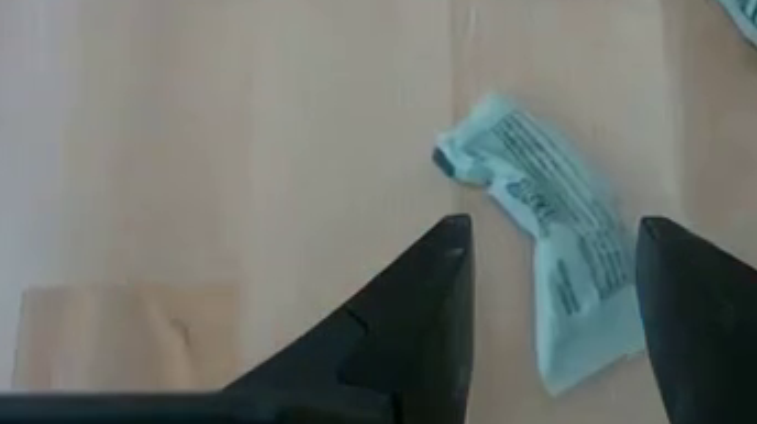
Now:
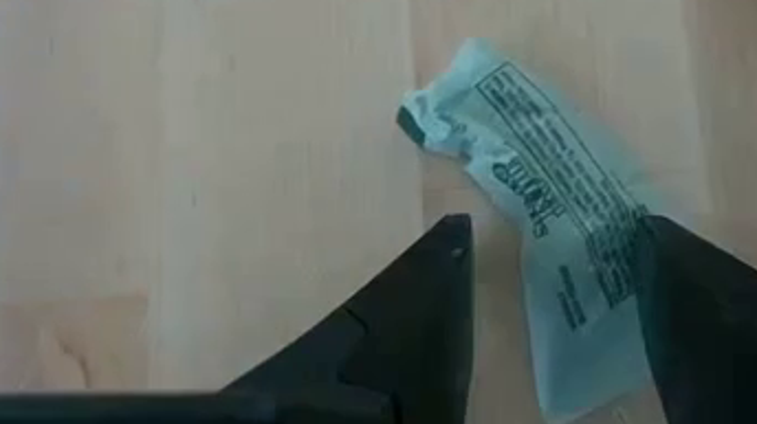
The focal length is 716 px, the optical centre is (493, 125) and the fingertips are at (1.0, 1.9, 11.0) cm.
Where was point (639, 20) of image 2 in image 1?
[629, 79]
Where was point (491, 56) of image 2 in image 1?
[506, 104]
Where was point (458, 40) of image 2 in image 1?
[483, 91]
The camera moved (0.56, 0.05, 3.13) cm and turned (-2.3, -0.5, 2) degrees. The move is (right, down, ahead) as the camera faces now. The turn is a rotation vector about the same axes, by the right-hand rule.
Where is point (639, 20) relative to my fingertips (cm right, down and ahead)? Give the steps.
Same point in image 1: (629, 79)
Lens distortion: small
With the camera's turn undone = (629, 79) rotated by (2.3, 0.5, -2) degrees = (634, 45)
Disparity in y = 45 − 20 = 25 px
Pixels from centre = 45 − 125 = -80 px
Depth = (focal length × move down − pixels from centre × move ahead) ÷ disparity = (716 × 0.05 − (-80) × 3.13) ÷ 25 = (35.8 − (-250.4)) ÷ 25 = 286.2 ÷ 25 = 11.4 cm
Right of the camera = (x − centre x) × depth ÷ focal length = (639 − 493) × 11.4 ÷ 716 = 2.3 cm
Down from the camera = (y − centre y) × depth ÷ focal length = (20 − 125) × 11.4 ÷ 716 = -1.7 cm
Offset = (right, down, depth) − fingertips = (2.3, -1.7, 11.4) − (1.0, 1.9, 11.0) = (1.3, -3.6, 0.4) cm
Between the fingers? no
